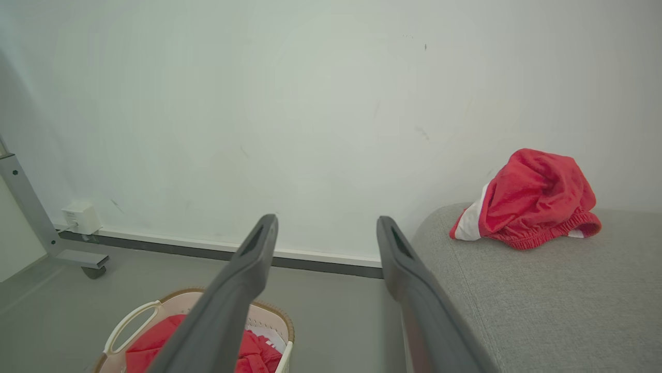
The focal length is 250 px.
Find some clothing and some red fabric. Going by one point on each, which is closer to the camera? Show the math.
Clothing: pixel (536, 201), depth ≈ 31.3 cm
Red fabric: pixel (258, 360), depth ≈ 41.8 cm
Compare the depths: 31.3 < 41.8
Closer to the camera: clothing
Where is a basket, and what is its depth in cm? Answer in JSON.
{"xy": [267, 316], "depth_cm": 49.6}
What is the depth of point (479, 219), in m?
0.324
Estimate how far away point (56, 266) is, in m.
0.753
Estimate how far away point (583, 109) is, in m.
0.465
